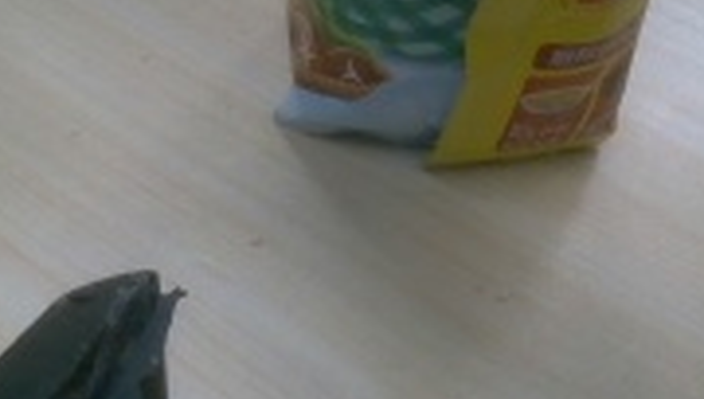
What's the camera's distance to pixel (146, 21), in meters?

Approx. 0.222 m

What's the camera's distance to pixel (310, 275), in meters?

Approx. 0.171 m

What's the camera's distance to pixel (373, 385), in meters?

Approx. 0.154 m

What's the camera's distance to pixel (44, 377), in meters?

Approx. 0.072 m

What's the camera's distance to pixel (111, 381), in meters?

Approx. 0.081 m

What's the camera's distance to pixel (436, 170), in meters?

Approx. 0.191 m

